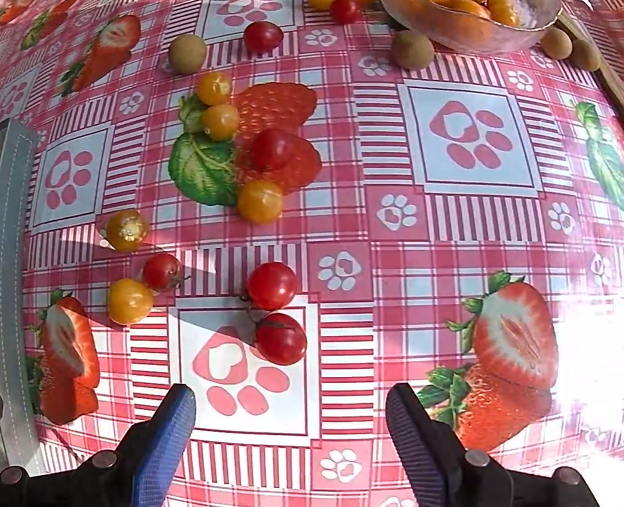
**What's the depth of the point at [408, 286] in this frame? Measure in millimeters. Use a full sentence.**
Measured from the camera, the point at [408, 286] is 159 mm away.

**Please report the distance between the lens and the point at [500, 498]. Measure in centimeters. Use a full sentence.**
Seen from the camera, the point at [500, 498] lies at a depth of 5.1 cm.

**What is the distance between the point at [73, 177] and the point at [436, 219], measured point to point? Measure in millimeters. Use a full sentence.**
The segment joining the point at [73, 177] and the point at [436, 219] has a length of 225 mm.

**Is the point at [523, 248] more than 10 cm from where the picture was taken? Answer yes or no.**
Yes

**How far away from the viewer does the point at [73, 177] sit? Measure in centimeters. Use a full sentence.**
From the lens, the point at [73, 177] is about 19.1 cm away.

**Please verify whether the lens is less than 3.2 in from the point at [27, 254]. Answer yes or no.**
No

